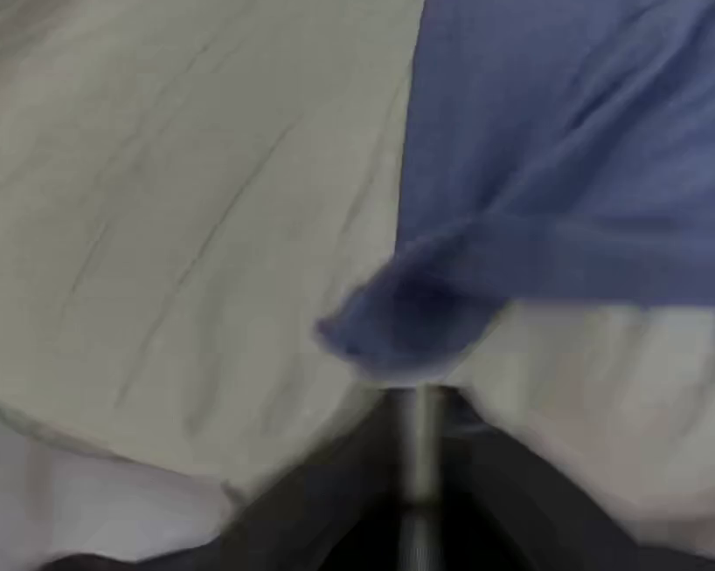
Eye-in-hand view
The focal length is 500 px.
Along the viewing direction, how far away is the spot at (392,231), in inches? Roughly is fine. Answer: 8in from the camera.
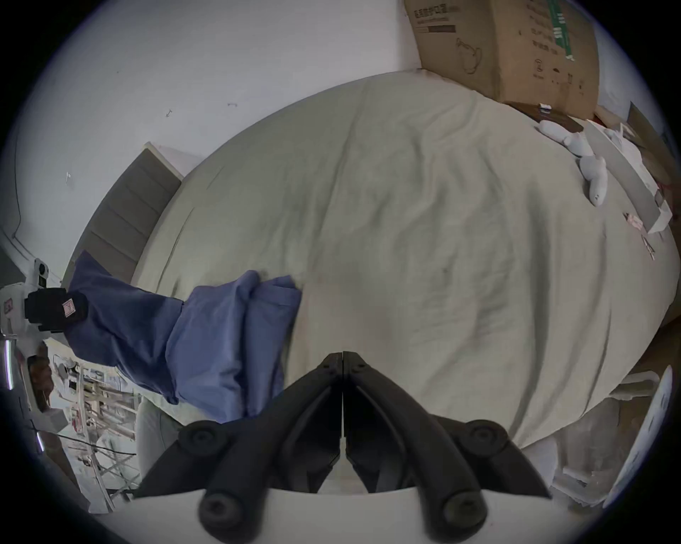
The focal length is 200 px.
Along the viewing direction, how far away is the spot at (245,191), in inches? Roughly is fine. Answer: 15in from the camera.
